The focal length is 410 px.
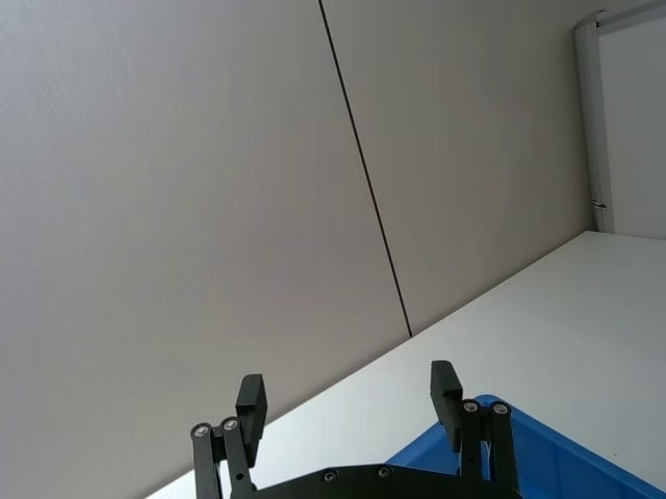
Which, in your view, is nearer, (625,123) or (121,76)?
(121,76)

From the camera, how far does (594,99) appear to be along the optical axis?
0.669 meters

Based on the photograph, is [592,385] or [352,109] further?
[352,109]

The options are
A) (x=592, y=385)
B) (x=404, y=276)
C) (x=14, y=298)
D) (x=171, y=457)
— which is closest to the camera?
(x=14, y=298)

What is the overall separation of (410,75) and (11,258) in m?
0.499

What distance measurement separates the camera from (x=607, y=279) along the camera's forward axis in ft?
1.976

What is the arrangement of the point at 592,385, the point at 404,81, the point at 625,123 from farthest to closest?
the point at 625,123, the point at 404,81, the point at 592,385

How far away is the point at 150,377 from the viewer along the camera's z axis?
1.498 feet

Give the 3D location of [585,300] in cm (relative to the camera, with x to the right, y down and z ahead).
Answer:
(34.8, 8.0, 56.5)

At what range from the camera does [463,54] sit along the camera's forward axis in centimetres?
58.1

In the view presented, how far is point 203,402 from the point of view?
0.488m

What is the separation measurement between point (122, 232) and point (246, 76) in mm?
215

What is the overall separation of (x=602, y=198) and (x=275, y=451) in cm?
68.0

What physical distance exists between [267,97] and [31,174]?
0.247 meters

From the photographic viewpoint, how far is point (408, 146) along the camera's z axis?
0.564 metres

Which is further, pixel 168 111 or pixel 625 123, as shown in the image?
pixel 625 123

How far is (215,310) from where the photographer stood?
1.572ft

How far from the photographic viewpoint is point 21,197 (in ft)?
1.241

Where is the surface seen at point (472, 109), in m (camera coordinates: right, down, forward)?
(0.204, -0.198, 0.604)

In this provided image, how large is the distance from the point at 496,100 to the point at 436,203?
0.188 m

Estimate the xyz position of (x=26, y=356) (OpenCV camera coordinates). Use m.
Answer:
(-0.303, 0.111, 0.399)

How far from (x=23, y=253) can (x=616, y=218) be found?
0.859m

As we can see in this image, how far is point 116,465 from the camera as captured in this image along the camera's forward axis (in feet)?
1.483
